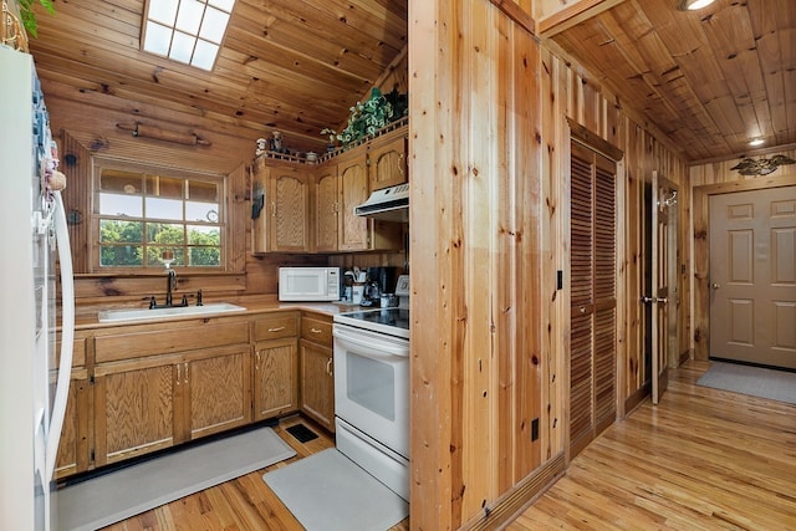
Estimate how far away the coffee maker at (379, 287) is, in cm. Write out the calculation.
Opposite edges: (377, 266), (377, 306)
Real span: about 33.4 cm
Apparent span = 306 - 266 = 40 px
Focal length: about 370 px
Depth = focal length * real span / apparent span = 370 * 33.4 / 40 = 308.9 cm
